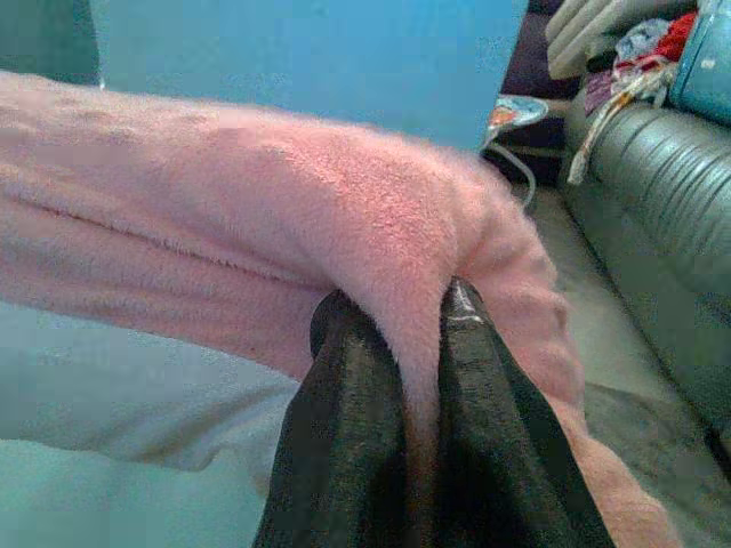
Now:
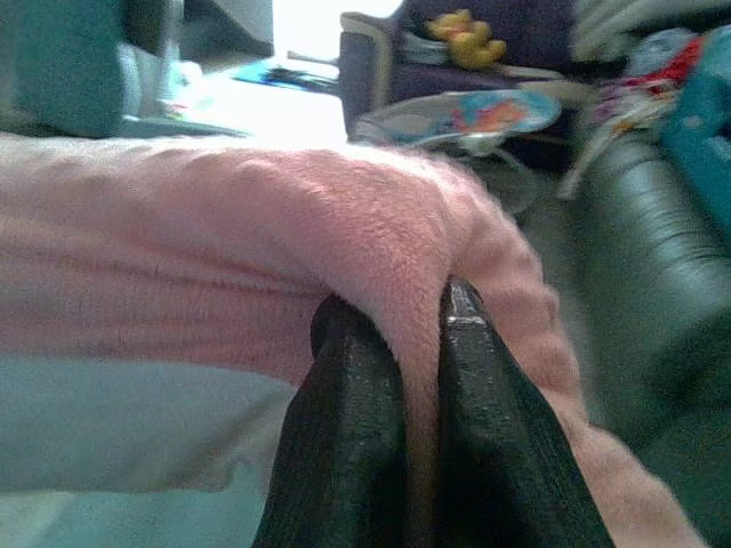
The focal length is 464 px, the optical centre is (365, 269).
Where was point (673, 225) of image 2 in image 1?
[717, 150]
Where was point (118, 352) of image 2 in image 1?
moved
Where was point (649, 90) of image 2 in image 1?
[641, 69]
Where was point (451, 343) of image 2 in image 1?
on the gripper
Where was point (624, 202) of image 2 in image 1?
[648, 152]
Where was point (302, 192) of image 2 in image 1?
moved
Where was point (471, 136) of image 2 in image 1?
hidden
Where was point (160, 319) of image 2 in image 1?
moved
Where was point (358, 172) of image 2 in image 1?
moved
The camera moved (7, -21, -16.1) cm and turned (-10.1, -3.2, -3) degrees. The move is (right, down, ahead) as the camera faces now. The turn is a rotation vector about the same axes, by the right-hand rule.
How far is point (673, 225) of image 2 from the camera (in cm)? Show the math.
Match in image 1: (717, 150)
Lens distortion: small
Without the rotation = (717, 150) rotated by (10.1, 3.2, 3) degrees = (793, 71)
Disparity in y = 71 − 225 = -154 px
Pixels from centre = 71 − 269 = -198 px
Depth = (focal length × move down − pixels from centre × move ahead) ÷ disparity = (464 × (-21) − (-198) × (-16.1)) ÷ (-154) = (-9744 − 3187.8) ÷ (-154) = -12931.8 ÷ (-154) = 84.0 cm
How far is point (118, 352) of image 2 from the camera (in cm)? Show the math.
Match in image 1: it moved, so can't triangulate
Depth ≈ 10.8 cm
